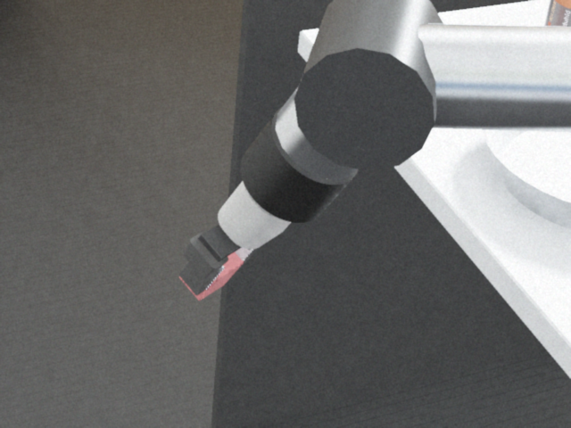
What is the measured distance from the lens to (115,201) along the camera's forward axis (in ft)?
8.132

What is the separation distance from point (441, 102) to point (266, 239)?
7.35 inches

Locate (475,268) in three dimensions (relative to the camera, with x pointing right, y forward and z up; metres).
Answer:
(0.311, 2.024, -0.090)

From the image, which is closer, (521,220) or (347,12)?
(347,12)

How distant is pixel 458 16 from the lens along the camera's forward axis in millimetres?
1503

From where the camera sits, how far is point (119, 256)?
7.680 feet

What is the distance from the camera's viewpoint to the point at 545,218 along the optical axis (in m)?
1.179

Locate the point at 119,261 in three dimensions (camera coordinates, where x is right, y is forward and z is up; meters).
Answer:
(-0.312, 2.328, -0.090)

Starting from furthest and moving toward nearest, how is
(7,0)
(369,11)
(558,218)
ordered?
(7,0) → (558,218) → (369,11)

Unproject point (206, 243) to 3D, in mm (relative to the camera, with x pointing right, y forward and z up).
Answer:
(-55, 865, -21)

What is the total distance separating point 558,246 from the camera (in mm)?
1148

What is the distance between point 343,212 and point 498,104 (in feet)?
3.556

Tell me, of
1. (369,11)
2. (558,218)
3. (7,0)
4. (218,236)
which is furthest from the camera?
(7,0)

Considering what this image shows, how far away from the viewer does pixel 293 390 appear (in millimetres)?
2019

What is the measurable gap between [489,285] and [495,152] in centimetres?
90.8

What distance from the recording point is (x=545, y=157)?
126.1 cm

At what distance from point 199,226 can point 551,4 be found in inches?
47.22

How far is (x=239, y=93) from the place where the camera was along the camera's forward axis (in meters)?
1.630

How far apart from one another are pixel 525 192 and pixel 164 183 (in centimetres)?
145.6

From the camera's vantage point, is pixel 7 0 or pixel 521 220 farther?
pixel 7 0

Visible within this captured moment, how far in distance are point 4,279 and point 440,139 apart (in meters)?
1.205

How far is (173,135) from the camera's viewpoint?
8.818 feet
